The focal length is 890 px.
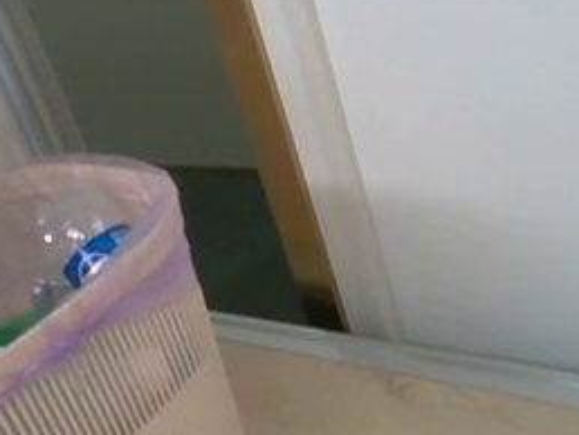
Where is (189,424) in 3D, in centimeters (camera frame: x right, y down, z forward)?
(-6.4, 13.5, 56.5)

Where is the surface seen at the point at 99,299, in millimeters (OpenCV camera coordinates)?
(-105, 45, 482)

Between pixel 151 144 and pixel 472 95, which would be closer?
pixel 472 95

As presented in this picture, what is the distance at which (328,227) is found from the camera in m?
0.918

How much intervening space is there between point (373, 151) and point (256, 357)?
0.762 ft

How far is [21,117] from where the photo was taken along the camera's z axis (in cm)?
90.3

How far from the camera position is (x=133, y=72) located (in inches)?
117.16

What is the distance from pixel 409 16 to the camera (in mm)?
742

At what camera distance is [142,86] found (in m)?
2.995

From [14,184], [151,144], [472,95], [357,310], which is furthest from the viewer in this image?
[151,144]

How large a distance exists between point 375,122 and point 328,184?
9.4cm

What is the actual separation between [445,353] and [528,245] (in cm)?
12.6

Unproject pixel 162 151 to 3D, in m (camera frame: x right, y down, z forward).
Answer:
(-0.452, -0.234, 3.142)

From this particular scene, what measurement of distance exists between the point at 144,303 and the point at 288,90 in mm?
385

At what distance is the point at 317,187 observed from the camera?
89.7 cm

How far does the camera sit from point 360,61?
0.792 metres

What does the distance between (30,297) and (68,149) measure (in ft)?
0.943

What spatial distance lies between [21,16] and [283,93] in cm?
27.7

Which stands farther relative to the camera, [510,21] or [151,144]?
[151,144]

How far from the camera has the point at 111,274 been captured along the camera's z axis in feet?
1.592

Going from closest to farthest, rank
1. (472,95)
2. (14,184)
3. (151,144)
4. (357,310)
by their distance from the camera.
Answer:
1. (14,184)
2. (472,95)
3. (357,310)
4. (151,144)

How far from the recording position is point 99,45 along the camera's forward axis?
298.1 centimetres
